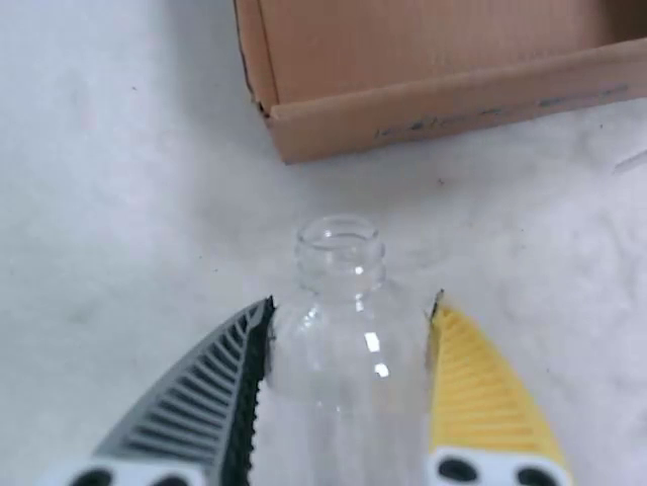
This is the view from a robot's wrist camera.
| front-most of the spot at [353, 141], the cardboard box located at [425, 97] | the cardboard box located at [425, 97] |
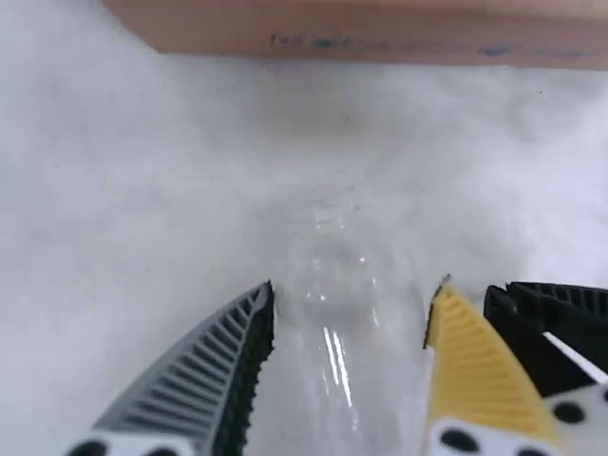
| front-most of the spot at [160, 267], the spot at [511, 357] | the spot at [511, 357] |
